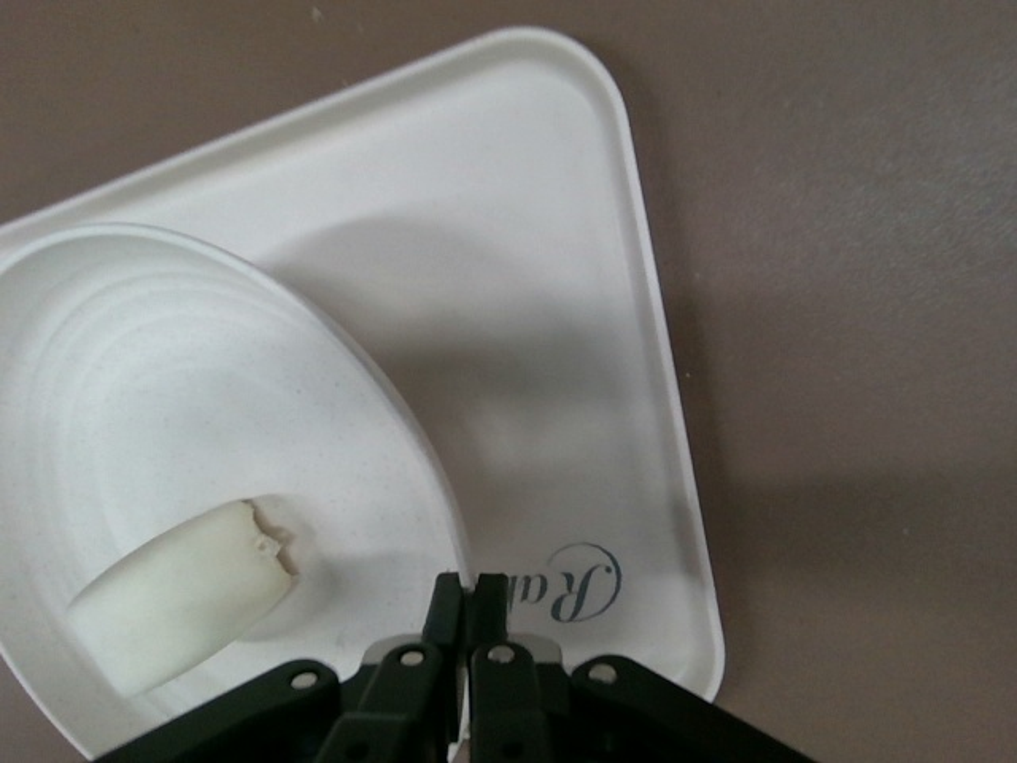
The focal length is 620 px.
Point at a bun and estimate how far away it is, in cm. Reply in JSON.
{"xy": [183, 598], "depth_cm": 16.9}
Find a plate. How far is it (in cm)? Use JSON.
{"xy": [159, 382], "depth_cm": 18.3}
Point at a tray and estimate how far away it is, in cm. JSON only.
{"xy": [525, 240], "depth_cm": 19.3}
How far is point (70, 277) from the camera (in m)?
0.161
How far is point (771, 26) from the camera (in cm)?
16.6
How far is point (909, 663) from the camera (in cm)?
17.9
